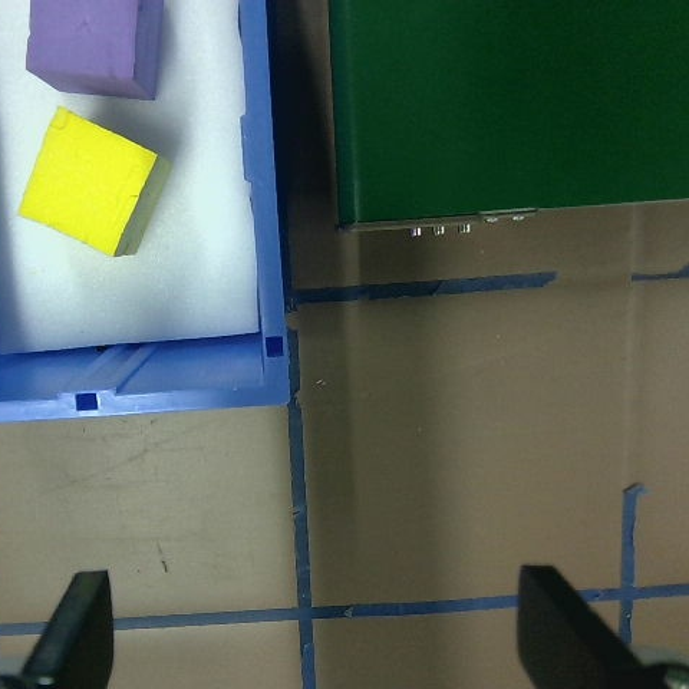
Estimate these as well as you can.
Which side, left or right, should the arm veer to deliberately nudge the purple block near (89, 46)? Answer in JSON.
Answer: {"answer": "left"}
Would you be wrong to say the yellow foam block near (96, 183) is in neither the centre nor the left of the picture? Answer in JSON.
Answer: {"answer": "yes"}
